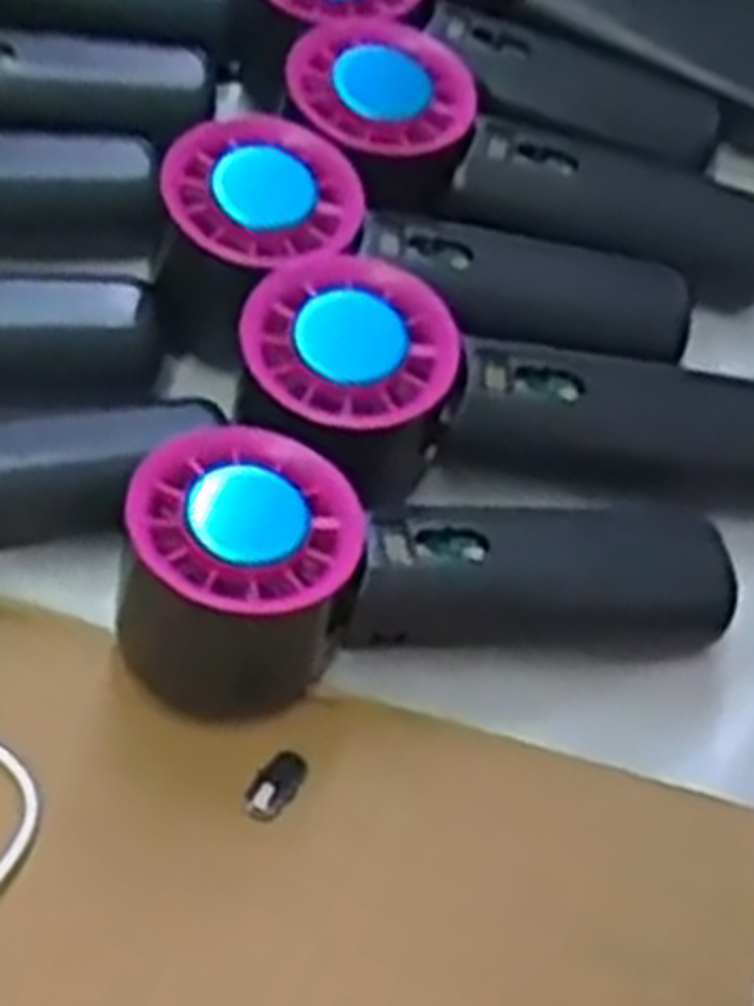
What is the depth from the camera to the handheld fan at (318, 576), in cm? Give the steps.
Edge pixels: (115, 627), (722, 541)
Physical span across the line of sight ≈ 16.4 cm
Span in pixels = √((722 − 115)² + (627 − 541)²) = 613 px
Focal length ≈ 1560 px
Distance from the camera = focal length × physical span / span in pixels = 1560 × 16.4 / 613 = 41.7 cm
